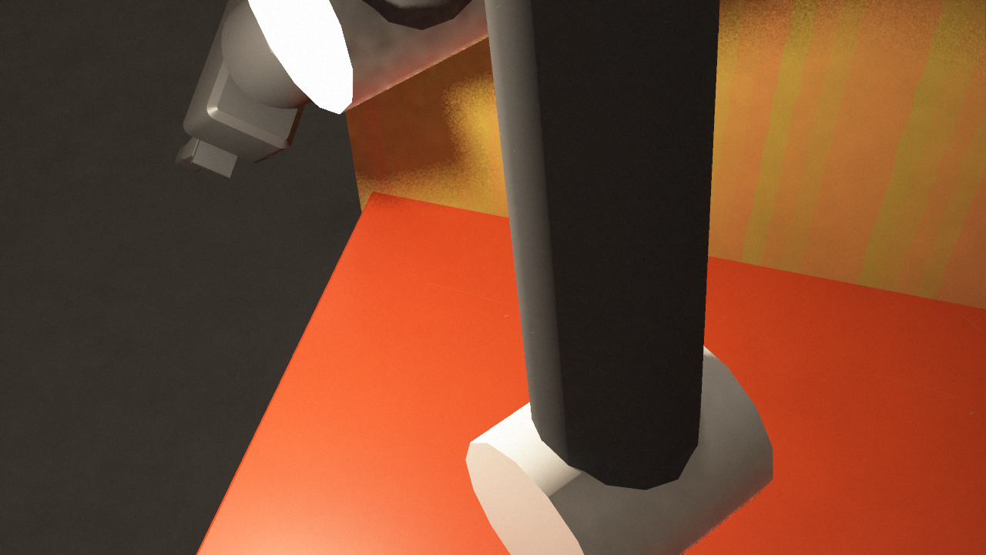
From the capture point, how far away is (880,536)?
67.1 cm

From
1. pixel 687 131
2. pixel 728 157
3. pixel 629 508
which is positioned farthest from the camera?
pixel 728 157

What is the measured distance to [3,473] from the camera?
150.8 centimetres

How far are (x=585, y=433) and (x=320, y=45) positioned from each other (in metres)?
0.181

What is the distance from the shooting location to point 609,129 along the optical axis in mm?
332

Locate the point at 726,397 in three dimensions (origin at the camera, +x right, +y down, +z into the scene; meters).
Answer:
(0.092, 0.047, 0.474)

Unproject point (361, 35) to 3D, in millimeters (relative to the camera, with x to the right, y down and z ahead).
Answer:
(-49, -91, 450)

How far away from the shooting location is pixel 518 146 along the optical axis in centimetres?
35.4

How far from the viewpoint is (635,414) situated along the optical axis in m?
0.421

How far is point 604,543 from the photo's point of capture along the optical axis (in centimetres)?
44.7

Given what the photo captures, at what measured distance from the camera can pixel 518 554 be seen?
51.0cm

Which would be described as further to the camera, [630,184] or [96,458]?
[96,458]

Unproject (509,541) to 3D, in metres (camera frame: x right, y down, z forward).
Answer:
(0.007, 0.112, 0.510)

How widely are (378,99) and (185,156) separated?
155mm

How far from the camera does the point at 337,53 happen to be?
459 millimetres

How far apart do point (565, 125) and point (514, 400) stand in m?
0.419

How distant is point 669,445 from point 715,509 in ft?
0.167

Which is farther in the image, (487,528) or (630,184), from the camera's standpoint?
(487,528)

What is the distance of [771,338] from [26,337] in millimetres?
1204

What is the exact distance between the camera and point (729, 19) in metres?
0.660

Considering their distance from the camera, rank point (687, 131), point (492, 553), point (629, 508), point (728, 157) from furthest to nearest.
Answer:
point (728, 157), point (492, 553), point (629, 508), point (687, 131)

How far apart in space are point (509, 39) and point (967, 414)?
0.504m

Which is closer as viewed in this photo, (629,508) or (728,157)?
(629,508)
